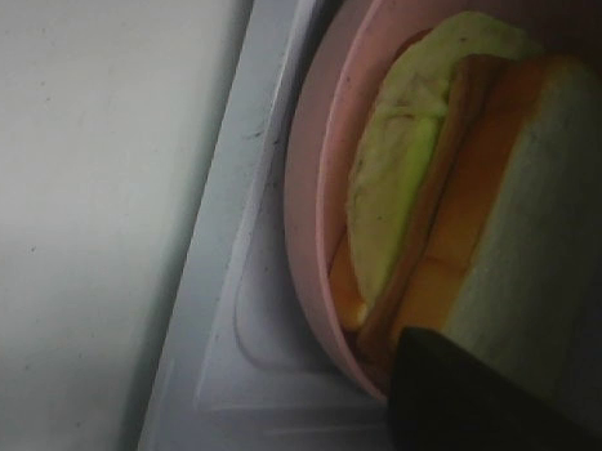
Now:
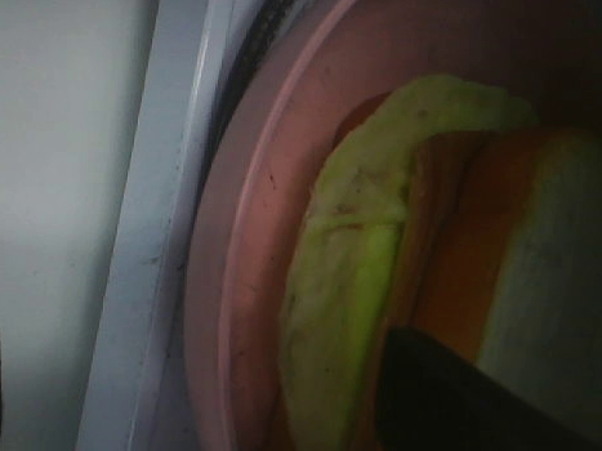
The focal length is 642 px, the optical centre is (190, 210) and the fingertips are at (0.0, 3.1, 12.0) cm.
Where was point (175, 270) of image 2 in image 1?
[272, 144]
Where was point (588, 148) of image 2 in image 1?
[583, 72]
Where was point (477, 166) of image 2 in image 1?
[501, 81]
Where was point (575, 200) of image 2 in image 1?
[571, 110]
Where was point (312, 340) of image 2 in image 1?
[371, 195]
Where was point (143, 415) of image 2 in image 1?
[241, 248]
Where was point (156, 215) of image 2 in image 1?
[260, 101]
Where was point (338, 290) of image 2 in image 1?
[393, 161]
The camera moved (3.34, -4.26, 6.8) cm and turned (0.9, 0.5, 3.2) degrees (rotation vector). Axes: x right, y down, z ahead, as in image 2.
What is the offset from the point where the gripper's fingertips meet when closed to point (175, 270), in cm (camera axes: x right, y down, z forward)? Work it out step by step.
Match in image 1: (272, 144)
Lens distortion: small
Corrected for the turn = (272, 144) rotated by (-0.9, -0.5, -3.2) degrees = (263, 150)
Shift in y = 150 - 270 = -120 px
Pixels from centre = 150 - 210 = -60 px
Depth = (focal length * move down - pixels from centre * move ahead) / shift = (642 * (-4.26) - (-60) * 6.8) / (-120) = (-2734.92 - (-408)) / (-120) = -2326.92 / (-120) = 19.4 cm
Right of the camera = (x - centre x) * depth / focal length = (175 - 190) * 19.4 / 642 = -0.5 cm
Down from the camera = (y - centre y) * depth / focal length = (270 - 210) * 19.4 / 642 = 1.8 cm
From the fingertips = (right, down, depth) - fingertips = (-0.5, 1.8, 19.4) - (0.0, 3.1, 12.0) = (-0.5, -1.3, 7.4) cm
Between the fingers? no
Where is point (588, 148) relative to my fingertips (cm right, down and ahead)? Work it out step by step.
Match in image 1: (583, 72)
Lens distortion: small
Corrected for the turn = (583, 72) rotated by (-0.9, -0.5, -3.2) degrees = (566, 62)
Shift in y = 62 - 148 = -86 px
Pixels from centre = 62 - 210 = -148 px
Depth = (focal length * move down - pixels from centre * move ahead) / shift = (642 * (-4.26) - (-148) * 6.8) / (-86) = (-2734.92 - (-1006.4)) / (-86) = -1728.52 / (-86) = 20.1 cm
Right of the camera ≈ 12.3 cm
Down from the camera ≈ -1.9 cm
From the fingertips = (right, down, depth) - fingertips = (12.3, -1.9, 20.1) - (0.0, 3.1, 12.0) = (12.3, -5.0, 8.1) cm
Between the fingers? no
